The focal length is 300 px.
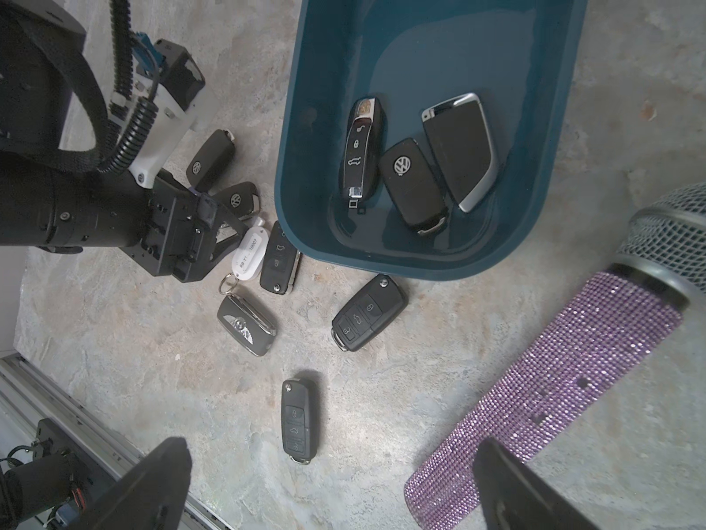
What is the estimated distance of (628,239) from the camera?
17.8 centimetres

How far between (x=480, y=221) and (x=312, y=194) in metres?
0.133

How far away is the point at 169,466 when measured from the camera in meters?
0.073

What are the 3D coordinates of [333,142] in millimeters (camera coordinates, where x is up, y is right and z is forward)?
(101, -19, 269)

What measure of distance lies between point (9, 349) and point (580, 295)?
2.878 ft

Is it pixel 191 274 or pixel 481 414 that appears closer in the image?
pixel 481 414

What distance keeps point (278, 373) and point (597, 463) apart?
0.806 feet

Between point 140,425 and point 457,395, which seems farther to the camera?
point 140,425

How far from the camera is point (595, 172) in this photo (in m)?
0.207

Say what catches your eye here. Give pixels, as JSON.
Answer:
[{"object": "storage box", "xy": [445, 268]}]

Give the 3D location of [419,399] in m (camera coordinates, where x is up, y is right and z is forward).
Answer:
(-0.100, 0.051, 0.236)

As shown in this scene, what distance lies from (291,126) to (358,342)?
0.538 ft

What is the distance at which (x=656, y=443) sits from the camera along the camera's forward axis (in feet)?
0.613

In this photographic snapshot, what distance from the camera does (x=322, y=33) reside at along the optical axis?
0.795 feet

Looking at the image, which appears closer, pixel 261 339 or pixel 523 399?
pixel 523 399

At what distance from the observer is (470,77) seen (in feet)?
0.791

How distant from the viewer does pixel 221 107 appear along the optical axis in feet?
1.118

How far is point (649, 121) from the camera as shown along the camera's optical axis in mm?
200
